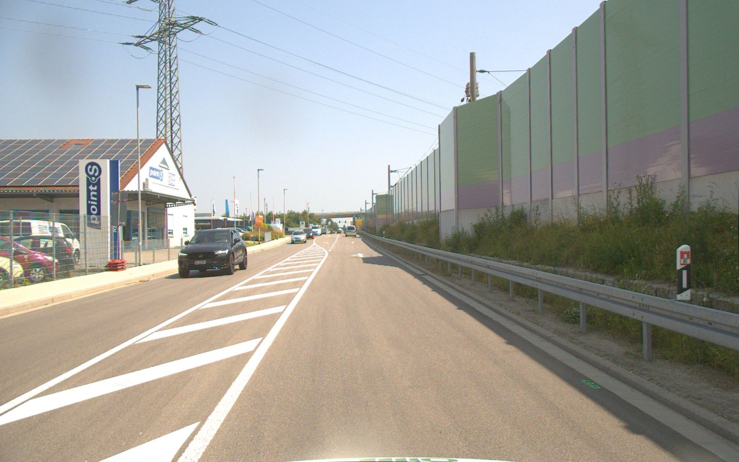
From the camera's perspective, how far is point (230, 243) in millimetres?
23469

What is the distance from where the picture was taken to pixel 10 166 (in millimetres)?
45595

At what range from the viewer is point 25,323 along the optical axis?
11.5 meters

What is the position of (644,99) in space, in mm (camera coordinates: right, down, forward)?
(5969, -2703, 13791)

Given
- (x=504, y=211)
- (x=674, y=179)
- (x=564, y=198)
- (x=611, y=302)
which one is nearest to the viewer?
(x=611, y=302)

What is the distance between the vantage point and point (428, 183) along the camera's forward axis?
1897 inches

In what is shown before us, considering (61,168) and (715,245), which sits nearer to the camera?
(715,245)

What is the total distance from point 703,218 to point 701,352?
2897 millimetres

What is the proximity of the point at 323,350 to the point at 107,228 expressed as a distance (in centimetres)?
2198

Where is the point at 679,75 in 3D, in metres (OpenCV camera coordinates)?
(6.03, -2.87, 12.33)

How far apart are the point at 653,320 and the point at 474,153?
21.1 metres

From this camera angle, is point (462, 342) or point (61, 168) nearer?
point (462, 342)

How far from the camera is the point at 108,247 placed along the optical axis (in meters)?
27.0

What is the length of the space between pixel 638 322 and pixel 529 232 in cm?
1179

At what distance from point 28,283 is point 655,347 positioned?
16932mm

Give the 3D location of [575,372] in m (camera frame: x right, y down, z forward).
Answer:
(2.18, 1.51, 6.78)

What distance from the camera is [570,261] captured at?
14.8m

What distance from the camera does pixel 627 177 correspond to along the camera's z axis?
14671 millimetres

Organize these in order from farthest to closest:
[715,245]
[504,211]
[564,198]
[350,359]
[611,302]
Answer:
1. [504,211]
2. [564,198]
3. [715,245]
4. [611,302]
5. [350,359]

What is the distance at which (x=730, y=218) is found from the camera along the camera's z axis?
9930mm

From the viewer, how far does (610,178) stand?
15685mm

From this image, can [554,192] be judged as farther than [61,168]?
No

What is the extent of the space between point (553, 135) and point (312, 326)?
12805 millimetres
